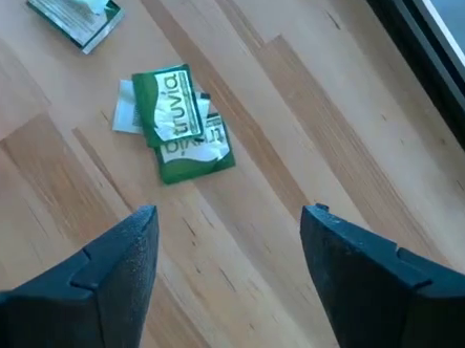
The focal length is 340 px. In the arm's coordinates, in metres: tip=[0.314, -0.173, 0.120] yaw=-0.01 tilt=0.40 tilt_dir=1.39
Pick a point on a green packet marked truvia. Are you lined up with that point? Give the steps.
Green packet marked truvia: pixel (192, 158)
Where the gripper would land: (202, 192)
Gap right in the picture ~ -0.007 m
Gap up in the picture ~ 0.024 m
Picture right, in the arm's axes = (cos(yaw), sin(yaw)) = (cos(-0.01), sin(-0.01)) = (1.000, -0.010)
Picture up, in the arm's axes = (-sin(yaw), cos(yaw)) = (0.010, 1.000)
Move = gap right * picture right + gap up * picture up = -0.007 * (1.000, -0.010) + 0.024 * (0.010, 1.000) = (-0.007, 0.024) m
Goal = tip + move = (0.314, -0.173) + (-0.007, 0.024) = (0.307, -0.149) m
Distance to move = sqrt((-0.007)**2 + 0.024**2) = 0.025 m
Lined up (within 0.02 m)? 0.025 >= 0.02, so no
